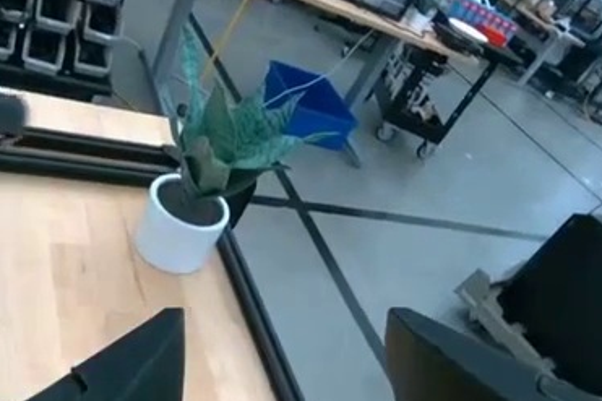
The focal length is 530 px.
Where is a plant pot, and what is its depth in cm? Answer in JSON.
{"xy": [174, 242], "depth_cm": 57.7}
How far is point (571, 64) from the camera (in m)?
5.608
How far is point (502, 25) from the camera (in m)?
2.877
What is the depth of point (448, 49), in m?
2.599
